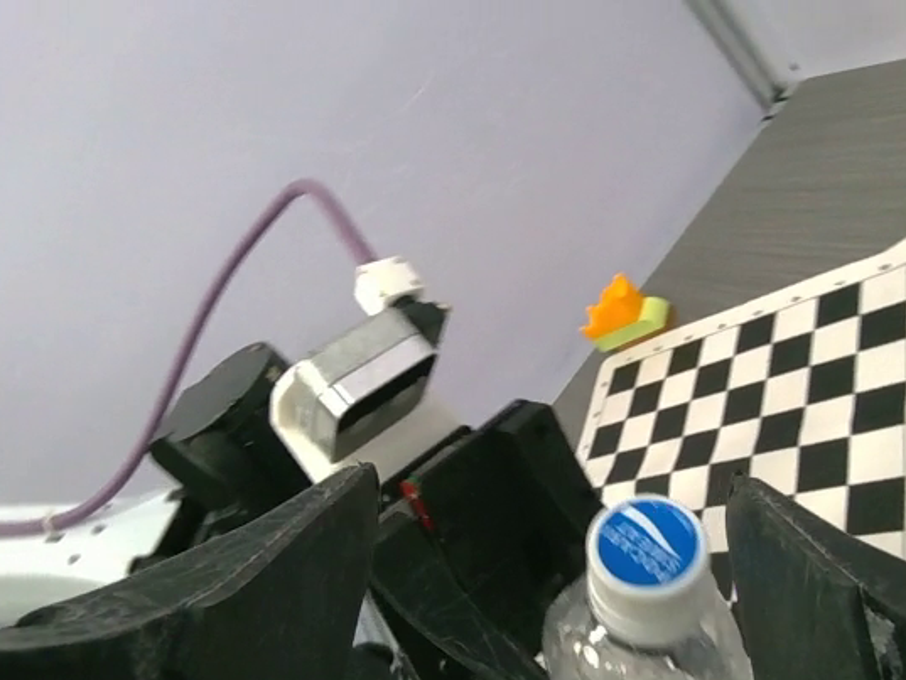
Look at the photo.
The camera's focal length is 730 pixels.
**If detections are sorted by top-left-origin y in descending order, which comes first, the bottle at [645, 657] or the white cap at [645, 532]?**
The bottle.

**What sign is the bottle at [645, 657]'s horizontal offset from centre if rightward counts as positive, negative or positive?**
Positive.

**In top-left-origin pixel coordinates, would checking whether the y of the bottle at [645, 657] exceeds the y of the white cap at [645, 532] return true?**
Yes.

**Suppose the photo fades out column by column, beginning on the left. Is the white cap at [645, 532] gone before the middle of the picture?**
No.

